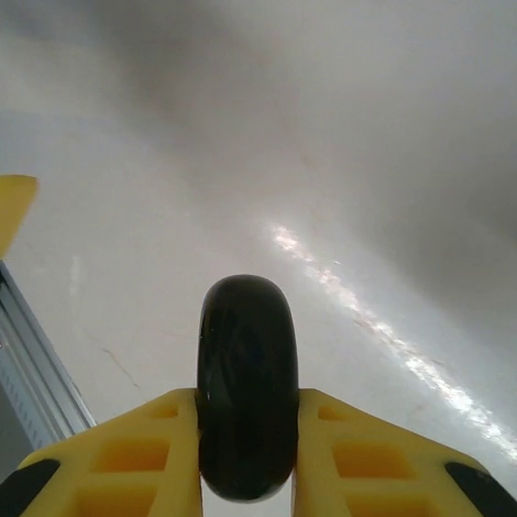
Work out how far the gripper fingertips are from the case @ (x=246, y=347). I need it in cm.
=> The case @ (x=246, y=347) lies roughly 2.0 cm from the fingertips.
